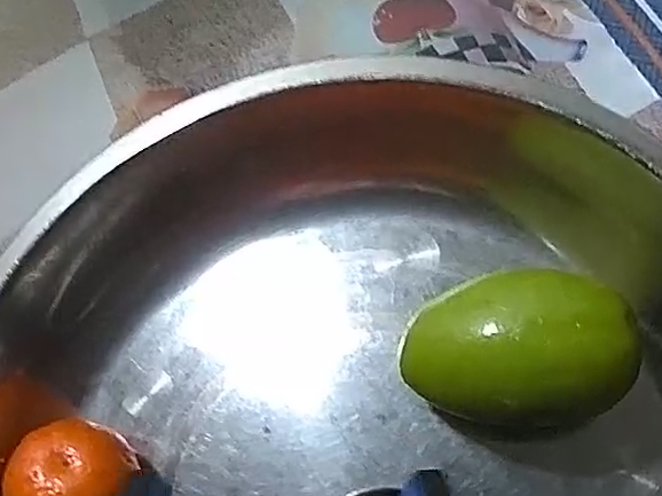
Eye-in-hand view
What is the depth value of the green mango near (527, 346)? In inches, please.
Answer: 5.8 inches.
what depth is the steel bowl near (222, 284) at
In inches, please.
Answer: 7.9 inches.
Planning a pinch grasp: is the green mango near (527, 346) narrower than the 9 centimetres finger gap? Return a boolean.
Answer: True
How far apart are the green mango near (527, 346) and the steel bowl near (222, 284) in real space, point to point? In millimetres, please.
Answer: 91 millimetres.
